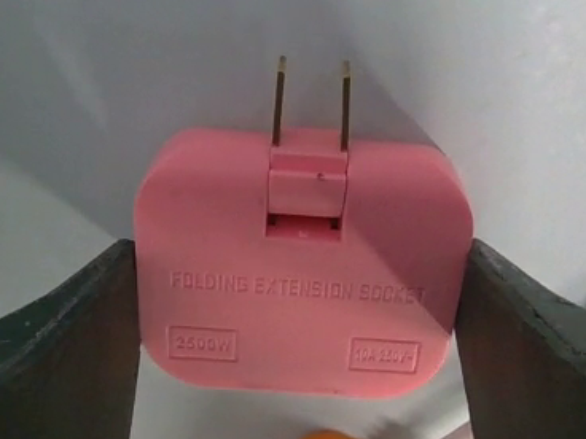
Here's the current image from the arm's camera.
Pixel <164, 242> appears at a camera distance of 0.13 metres.
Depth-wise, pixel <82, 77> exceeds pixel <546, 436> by 0.05 metres.
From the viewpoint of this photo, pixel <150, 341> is 0.14 metres away.
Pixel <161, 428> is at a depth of 0.19 metres.
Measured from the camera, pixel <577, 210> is 0.14 metres away.
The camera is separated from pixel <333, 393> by 0.14 metres.
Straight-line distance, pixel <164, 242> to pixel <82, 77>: 0.04 metres.
